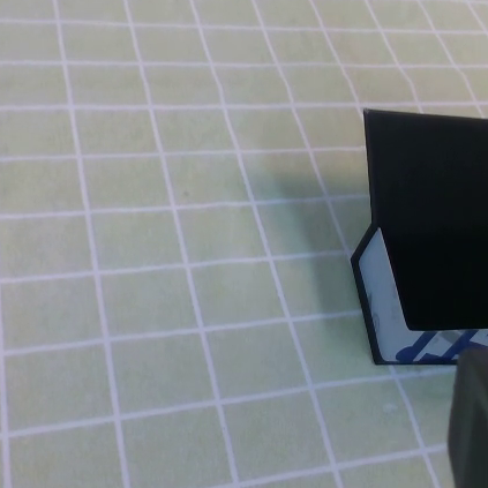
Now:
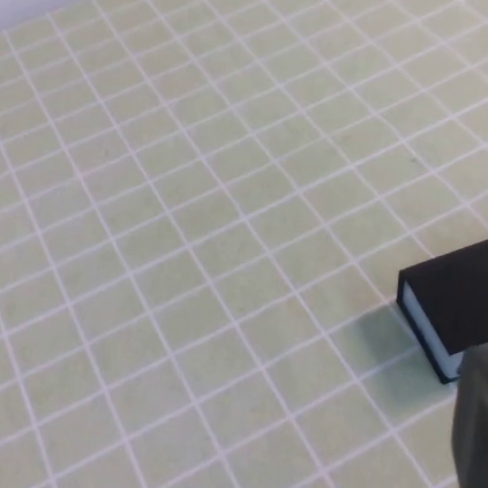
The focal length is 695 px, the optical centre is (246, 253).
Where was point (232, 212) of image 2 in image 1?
[213, 94]
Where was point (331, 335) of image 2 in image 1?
[277, 262]
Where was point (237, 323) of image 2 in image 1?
[176, 208]
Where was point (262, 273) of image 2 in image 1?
[224, 170]
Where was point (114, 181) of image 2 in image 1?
[91, 5]
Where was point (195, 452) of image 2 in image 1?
[75, 327]
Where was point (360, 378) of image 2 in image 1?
[293, 320]
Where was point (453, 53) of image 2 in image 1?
out of view
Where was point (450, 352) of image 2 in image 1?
[410, 327]
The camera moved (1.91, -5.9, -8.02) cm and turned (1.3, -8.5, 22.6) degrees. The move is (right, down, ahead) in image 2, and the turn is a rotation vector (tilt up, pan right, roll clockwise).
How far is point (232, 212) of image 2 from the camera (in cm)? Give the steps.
Match in image 1: (213, 94)
Lens distortion: small
With the camera's turn undone = (213, 94) rotated by (-1.3, 8.5, -22.6) degrees = (258, 115)
Parallax in y = 115 - 212 = -97 px
Pixels from centre = 115 - 253 = -138 px
Depth = (focal length × move down - pixels from centre × move ahead) / parallax = (695 × (-5.9) - (-138) × (-8.02)) / (-97) = (-4100.5 - 1106.76) / (-97) = -5207.26 / (-97) = 53.7 cm
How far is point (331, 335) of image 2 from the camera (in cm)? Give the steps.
Match in image 1: (277, 262)
Lens distortion: small
With the camera's turn undone = (277, 262) rotated by (-1.3, 8.5, -22.6) degrees = (383, 245)
Parallax in y = 245 - 335 = -90 px
Pixels from centre = 245 - 253 = -8 px
Depth = (focal length × move down - pixels from centre × move ahead) / parallax = (695 × (-5.9) - (-8) × (-8.02)) / (-90) = (-4100.5 - 64.16) / (-90) = -4164.66 / (-90) = 46.3 cm
